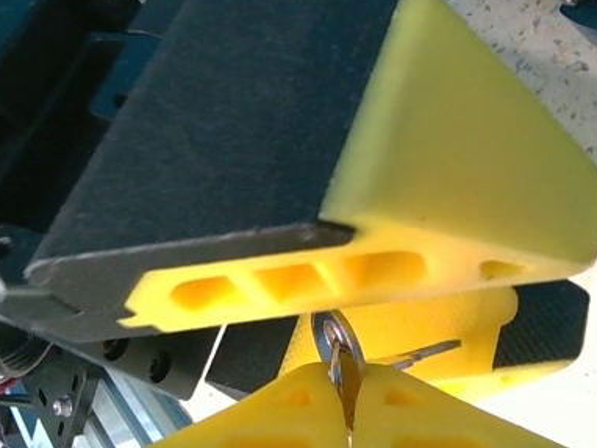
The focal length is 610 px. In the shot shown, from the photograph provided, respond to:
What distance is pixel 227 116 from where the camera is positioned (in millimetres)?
71

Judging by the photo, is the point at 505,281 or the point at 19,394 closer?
the point at 505,281

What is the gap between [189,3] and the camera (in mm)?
78

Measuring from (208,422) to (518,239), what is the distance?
1.71 inches

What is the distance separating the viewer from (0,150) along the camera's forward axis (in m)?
0.09

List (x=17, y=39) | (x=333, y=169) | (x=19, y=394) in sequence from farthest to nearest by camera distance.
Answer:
(x=19, y=394) > (x=17, y=39) > (x=333, y=169)

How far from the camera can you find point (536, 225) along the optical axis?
0.243ft

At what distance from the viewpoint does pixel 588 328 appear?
180 mm

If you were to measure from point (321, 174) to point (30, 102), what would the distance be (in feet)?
0.17

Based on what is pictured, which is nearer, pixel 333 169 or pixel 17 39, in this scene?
pixel 333 169

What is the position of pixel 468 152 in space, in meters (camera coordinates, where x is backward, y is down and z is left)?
(-0.071, -0.008, -0.020)

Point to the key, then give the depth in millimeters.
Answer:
[344, 373], 88 millimeters

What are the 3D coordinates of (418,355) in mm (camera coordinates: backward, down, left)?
(-120, 25, -23)

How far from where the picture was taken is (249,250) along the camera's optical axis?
6.8 centimetres

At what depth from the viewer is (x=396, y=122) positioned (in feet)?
0.22

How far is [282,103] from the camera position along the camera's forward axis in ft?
0.23

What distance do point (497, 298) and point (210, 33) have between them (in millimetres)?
76

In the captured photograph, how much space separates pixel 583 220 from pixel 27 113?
0.266 ft
